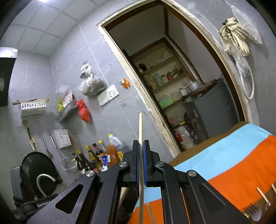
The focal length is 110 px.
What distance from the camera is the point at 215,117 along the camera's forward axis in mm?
909

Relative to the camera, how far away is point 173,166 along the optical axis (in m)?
0.388

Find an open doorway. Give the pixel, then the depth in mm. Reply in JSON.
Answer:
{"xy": [172, 86], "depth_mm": 1913}

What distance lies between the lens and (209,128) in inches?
36.97

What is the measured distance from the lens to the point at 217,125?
917mm

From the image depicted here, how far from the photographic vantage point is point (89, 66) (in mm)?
677

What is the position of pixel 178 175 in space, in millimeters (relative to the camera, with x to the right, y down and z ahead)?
(31, 45, 67)

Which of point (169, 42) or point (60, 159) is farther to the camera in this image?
point (169, 42)

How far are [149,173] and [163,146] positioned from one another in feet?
2.250

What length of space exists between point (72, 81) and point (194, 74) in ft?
6.012

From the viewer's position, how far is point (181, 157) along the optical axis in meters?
0.417

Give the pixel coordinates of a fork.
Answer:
(251, 211)

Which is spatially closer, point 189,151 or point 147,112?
point 189,151

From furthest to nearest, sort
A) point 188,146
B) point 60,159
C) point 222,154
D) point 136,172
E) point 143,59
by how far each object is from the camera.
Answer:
point 143,59 > point 188,146 > point 60,159 > point 222,154 > point 136,172

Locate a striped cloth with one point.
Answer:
(233, 158)

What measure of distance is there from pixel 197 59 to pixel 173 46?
2.126 feet

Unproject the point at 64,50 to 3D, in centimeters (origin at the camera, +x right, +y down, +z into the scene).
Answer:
(-85.3, -75.9, 80.9)

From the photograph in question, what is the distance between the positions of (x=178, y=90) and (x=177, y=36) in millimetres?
1010

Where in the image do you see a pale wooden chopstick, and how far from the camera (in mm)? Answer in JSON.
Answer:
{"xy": [140, 127], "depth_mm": 144}

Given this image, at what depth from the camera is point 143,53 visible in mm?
1825

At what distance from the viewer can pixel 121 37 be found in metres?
1.380
